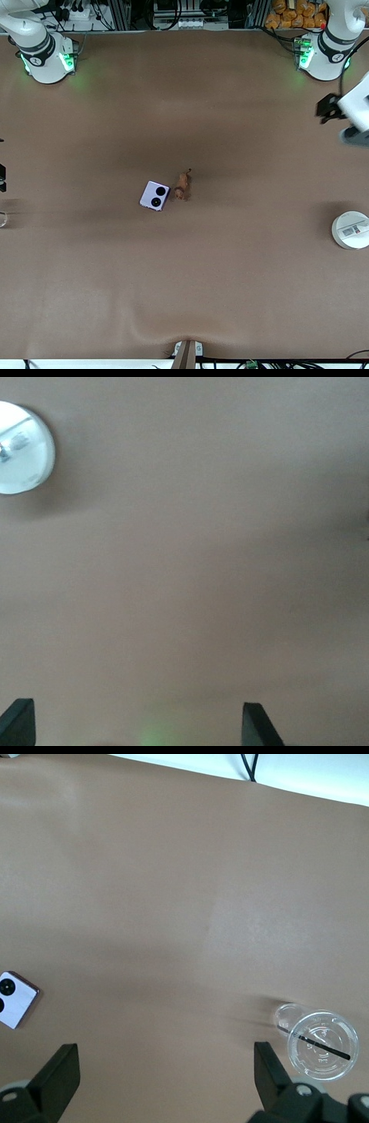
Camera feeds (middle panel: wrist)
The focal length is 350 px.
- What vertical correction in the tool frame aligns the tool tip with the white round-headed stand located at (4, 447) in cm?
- up 22.6 cm
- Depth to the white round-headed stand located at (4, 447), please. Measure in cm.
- roughly 47.3 cm
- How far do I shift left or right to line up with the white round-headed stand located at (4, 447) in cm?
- left 20.1 cm
